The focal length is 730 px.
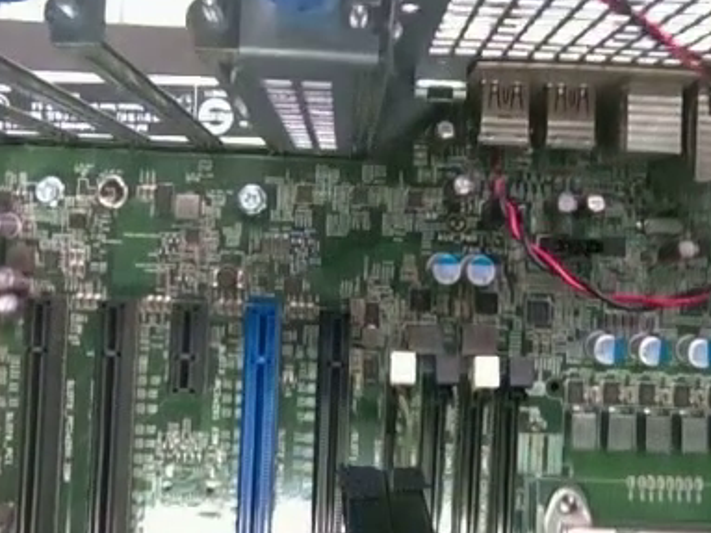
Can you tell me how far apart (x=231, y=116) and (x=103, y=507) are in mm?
121

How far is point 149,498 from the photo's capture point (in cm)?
21.0

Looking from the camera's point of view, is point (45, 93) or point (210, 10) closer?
point (210, 10)

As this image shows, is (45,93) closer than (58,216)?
Yes

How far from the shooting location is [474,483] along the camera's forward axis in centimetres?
21.0

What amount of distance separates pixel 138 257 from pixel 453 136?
0.096 meters

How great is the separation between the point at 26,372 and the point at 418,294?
0.113 m

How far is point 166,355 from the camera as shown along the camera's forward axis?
8.24 inches

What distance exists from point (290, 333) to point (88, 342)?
0.190 feet

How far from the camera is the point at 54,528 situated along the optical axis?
0.686 ft

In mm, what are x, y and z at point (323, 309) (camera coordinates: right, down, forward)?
(-9, 12, 206)

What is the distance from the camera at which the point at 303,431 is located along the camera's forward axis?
210mm

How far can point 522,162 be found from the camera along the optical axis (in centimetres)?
20.7

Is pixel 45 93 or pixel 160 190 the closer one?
pixel 45 93

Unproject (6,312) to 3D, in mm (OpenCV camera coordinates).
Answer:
(-95, 12, 197)

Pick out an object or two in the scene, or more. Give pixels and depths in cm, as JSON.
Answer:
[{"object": "green motherboard", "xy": [312, 303], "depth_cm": 21.0}]

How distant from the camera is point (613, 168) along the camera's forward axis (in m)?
0.209

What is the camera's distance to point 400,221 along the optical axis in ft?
0.688
